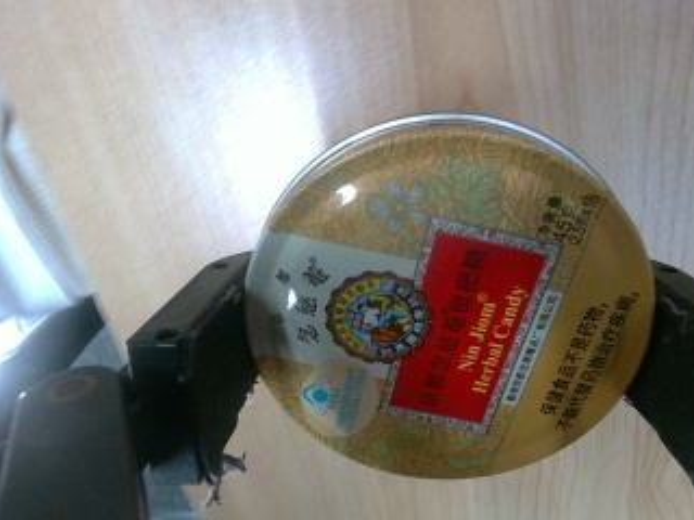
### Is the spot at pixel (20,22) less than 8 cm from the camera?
nope

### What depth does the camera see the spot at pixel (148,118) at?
13.8 cm

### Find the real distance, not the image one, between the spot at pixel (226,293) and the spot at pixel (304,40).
7.5 cm

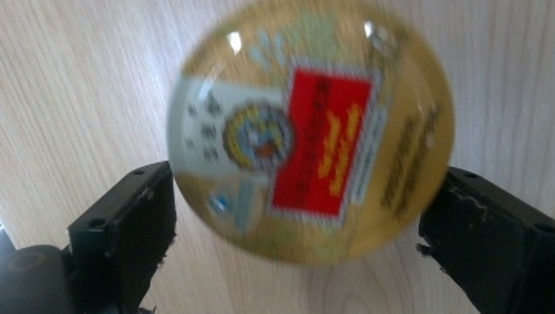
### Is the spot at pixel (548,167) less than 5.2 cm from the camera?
nope

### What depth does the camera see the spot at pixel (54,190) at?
11.6 cm

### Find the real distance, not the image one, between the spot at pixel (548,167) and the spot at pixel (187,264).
12.6 cm

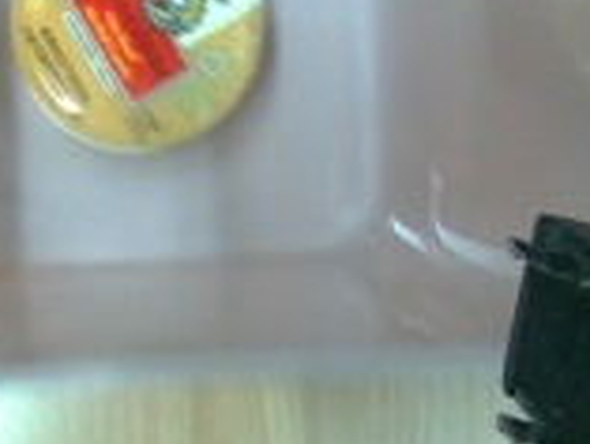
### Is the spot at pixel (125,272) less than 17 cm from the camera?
nope

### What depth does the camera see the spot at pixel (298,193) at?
25.9 cm

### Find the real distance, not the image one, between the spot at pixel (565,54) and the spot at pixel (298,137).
8.4 cm

